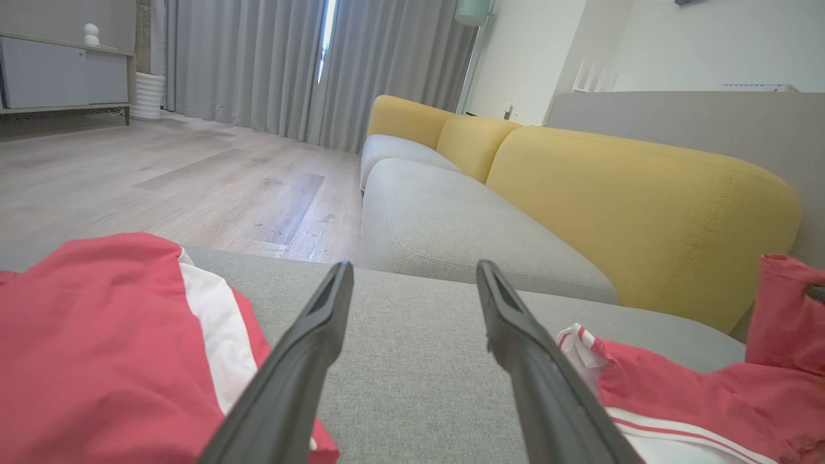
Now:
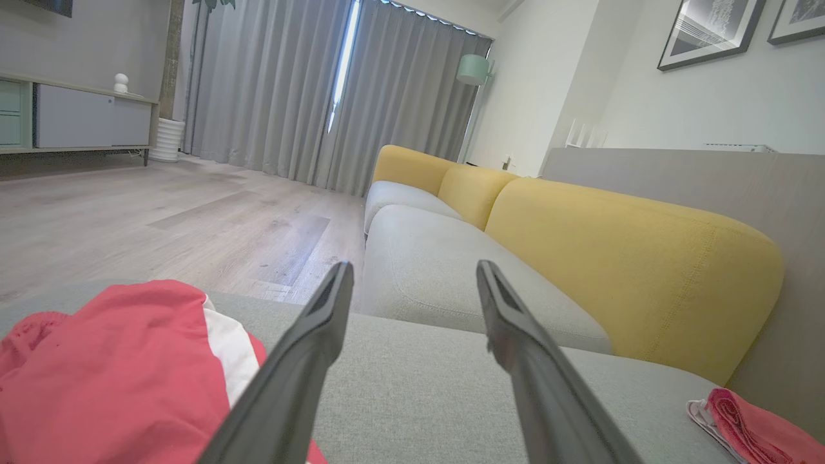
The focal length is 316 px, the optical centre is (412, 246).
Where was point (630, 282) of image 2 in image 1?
[639, 232]
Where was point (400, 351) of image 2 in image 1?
[402, 305]
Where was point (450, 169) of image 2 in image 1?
[448, 120]
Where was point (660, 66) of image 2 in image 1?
[676, 0]
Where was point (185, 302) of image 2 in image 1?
[158, 256]
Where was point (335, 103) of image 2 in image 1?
[324, 50]
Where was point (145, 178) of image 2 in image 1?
[128, 138]
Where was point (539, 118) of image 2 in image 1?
[545, 60]
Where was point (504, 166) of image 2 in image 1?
[506, 115]
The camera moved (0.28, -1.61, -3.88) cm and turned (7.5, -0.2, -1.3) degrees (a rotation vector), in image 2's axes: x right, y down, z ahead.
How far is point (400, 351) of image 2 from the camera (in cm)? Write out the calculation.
Same point in image 1: (402, 305)
Lens distortion: small
Without the rotation = (402, 305) rotated by (-7.5, 0.2, 1.3) degrees = (401, 349)
Shift in y = 349 - 351 = -2 px, too small to triangulate
Estimated depth ≈ 37.4 cm
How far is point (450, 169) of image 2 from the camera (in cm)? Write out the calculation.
Same point in image 1: (448, 120)
Lens distortion: small
Without the rotation = (448, 120) rotated by (-7.5, 0.2, 1.3) degrees = (450, 167)
Shift in y = 167 - 169 = -2 px, too small to triangulate
Estimated depth ≈ 271.7 cm
